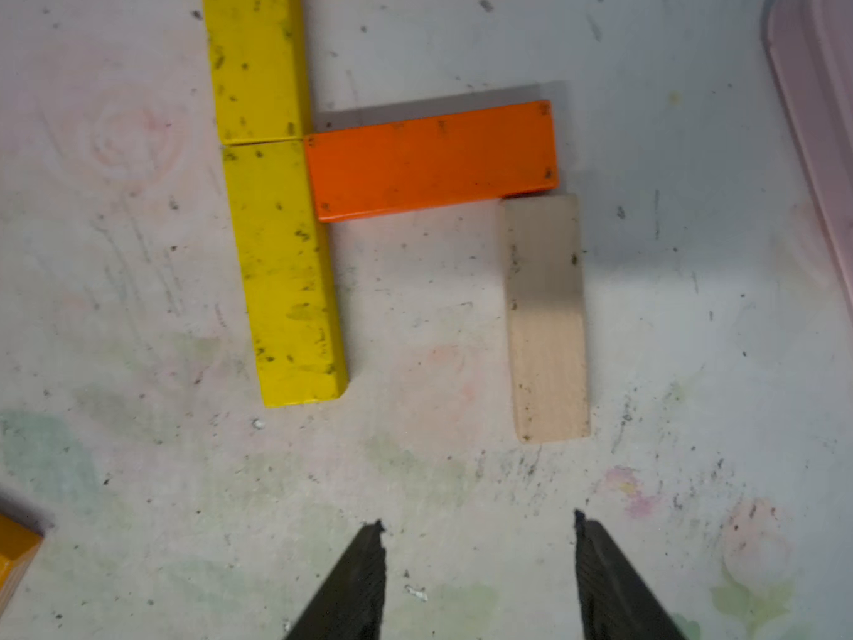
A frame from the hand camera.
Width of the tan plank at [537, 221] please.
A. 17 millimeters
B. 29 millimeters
B. 29 millimeters

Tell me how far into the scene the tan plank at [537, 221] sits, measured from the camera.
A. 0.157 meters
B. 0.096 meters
A. 0.157 meters

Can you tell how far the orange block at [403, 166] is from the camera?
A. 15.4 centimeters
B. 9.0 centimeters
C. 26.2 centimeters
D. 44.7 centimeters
A. 15.4 centimeters

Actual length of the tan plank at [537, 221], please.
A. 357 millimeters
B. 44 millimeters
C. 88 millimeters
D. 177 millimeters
C. 88 millimeters

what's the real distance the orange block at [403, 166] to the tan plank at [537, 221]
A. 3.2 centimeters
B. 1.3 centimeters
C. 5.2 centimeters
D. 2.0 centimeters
C. 5.2 centimeters

